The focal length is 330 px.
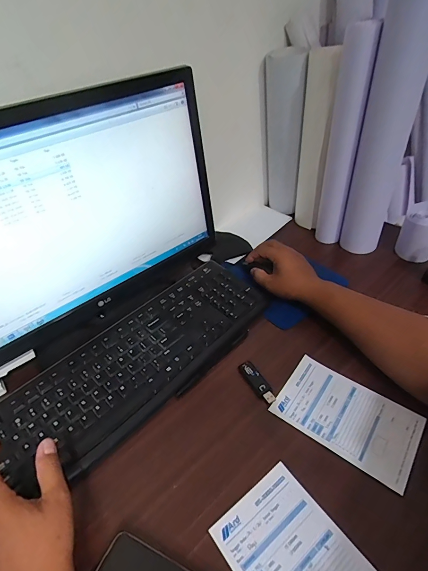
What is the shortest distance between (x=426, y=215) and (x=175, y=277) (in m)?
0.484

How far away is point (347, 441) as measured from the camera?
1.307 ft

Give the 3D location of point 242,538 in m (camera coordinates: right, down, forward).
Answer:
(0.029, 0.258, 0.338)

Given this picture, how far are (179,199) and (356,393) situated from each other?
0.377 metres

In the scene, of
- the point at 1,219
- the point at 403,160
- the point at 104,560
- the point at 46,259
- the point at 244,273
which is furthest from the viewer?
the point at 403,160

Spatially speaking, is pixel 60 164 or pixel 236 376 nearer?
pixel 60 164

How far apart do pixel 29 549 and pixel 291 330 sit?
16.29 inches

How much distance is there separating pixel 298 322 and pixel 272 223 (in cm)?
37.6

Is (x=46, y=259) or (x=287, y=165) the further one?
(x=287, y=165)

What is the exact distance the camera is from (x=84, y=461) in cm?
39.2

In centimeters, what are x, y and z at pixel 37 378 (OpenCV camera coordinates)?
(-24.9, 13.0, 46.5)

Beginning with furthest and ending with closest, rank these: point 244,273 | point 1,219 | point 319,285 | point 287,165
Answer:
point 287,165 → point 244,273 → point 319,285 → point 1,219

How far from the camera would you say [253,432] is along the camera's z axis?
0.419m

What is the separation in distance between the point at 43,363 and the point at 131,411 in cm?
18.5

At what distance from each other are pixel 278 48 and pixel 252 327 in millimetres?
550

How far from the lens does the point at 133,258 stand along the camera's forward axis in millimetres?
499

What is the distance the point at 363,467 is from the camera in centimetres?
37.4

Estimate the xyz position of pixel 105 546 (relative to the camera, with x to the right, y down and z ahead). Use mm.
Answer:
(-108, 261, 331)

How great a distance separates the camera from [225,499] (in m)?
0.366

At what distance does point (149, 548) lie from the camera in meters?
0.328

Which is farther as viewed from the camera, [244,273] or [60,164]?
[244,273]

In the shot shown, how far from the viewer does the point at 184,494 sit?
14.53 inches

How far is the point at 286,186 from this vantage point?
77.6 centimetres
